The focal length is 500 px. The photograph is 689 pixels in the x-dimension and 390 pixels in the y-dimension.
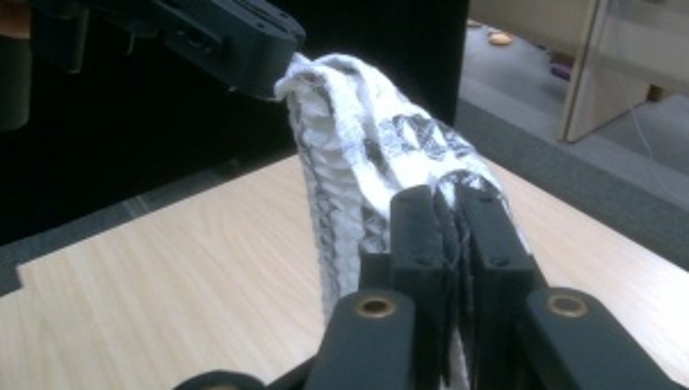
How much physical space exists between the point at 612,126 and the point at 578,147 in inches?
9.34

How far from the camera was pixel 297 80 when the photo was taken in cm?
15.8

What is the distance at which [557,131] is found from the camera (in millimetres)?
1865

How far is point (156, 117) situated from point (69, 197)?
12.40 inches

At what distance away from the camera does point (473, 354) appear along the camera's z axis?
0.263 ft

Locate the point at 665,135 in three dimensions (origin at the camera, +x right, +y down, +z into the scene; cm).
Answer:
(124.5, -23.1, 180.2)

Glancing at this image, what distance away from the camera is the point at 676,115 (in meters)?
1.922

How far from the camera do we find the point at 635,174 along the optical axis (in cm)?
161.7

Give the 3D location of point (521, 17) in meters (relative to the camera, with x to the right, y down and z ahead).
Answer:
(0.670, -0.675, 1.813)

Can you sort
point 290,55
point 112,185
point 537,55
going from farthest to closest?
1. point 537,55
2. point 112,185
3. point 290,55

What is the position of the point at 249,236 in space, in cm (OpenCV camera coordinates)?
(-10.3, 4.6, 56.3)

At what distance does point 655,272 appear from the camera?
48.0cm

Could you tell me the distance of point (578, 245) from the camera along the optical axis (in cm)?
52.0

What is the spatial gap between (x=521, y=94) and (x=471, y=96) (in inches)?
8.77

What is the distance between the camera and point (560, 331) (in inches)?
2.45

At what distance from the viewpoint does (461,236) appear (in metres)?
0.091

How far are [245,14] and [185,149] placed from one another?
4.586 ft

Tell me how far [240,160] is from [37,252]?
61.8 cm

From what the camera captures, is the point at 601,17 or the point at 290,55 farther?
the point at 601,17

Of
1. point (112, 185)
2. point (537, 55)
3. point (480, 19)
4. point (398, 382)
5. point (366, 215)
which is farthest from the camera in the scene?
point (537, 55)

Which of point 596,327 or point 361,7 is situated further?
point 361,7

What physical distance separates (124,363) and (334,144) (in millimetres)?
387
